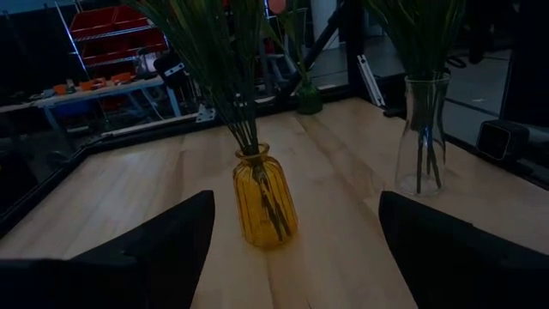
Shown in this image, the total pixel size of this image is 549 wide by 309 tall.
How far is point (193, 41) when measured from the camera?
23.8cm

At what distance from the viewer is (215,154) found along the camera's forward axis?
0.58m

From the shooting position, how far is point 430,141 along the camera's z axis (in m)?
0.33

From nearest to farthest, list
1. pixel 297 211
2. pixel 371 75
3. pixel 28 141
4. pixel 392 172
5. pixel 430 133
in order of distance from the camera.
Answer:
pixel 430 133, pixel 297 211, pixel 392 172, pixel 371 75, pixel 28 141

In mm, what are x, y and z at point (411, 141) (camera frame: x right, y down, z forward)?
(167, -19, 341)

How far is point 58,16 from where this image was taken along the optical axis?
333.6 cm

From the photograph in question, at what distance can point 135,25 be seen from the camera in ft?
11.37

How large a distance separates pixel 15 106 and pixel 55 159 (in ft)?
8.97

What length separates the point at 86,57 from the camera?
135.61 inches

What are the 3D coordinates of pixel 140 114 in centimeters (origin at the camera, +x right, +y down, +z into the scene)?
(-175.5, -54.6, 356.8)

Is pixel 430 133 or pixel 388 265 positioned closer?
pixel 388 265

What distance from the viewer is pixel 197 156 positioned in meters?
0.59

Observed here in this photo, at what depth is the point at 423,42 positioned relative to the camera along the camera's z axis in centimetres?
27.6

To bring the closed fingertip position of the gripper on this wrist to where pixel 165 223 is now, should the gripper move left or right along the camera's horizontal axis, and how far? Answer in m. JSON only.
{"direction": "left", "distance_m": 0.040}

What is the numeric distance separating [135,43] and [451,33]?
4.04 m

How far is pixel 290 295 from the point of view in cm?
26.1

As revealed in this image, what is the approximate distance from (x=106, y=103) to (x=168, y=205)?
3758 millimetres

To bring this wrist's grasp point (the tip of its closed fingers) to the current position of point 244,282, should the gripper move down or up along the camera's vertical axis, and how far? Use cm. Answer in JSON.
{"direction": "down", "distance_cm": 10.9}

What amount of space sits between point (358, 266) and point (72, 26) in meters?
4.36

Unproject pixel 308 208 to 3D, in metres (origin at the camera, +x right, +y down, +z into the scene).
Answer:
(0.043, 0.068, 0.372)

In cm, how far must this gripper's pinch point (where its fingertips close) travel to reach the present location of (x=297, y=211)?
26.7

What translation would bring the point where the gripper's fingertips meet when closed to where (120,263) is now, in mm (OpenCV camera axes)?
(-41, 2, -55)

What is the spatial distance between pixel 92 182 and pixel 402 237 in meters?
0.62

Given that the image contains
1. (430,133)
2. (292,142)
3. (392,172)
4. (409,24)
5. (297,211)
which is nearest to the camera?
(409,24)

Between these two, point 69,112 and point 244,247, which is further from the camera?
point 69,112

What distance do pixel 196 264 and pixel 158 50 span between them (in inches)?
132.00
